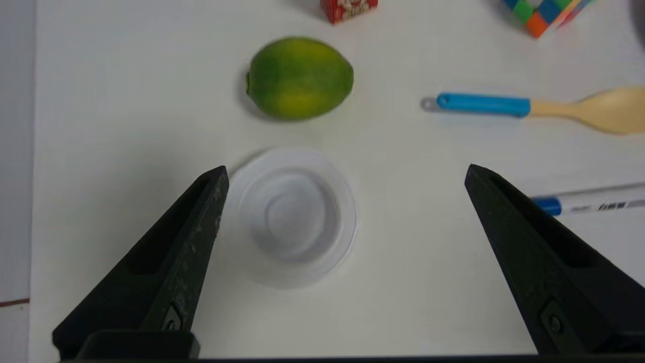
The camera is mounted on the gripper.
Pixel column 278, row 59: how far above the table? Its height is 6.2 cm.
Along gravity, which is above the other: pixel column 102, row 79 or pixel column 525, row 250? Pixel column 525, row 250 is higher.
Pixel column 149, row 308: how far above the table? Its height is 20.7 cm.
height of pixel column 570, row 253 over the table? Its height is 18.4 cm.
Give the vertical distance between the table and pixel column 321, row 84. It's 5.3 cm up.
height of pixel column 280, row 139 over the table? It's 0.0 cm up.
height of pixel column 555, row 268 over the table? Its height is 18.9 cm.
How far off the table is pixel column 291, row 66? Its height is 6.2 cm.
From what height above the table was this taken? The camera is at 27.2 cm.
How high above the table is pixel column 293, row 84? Its height is 5.8 cm.
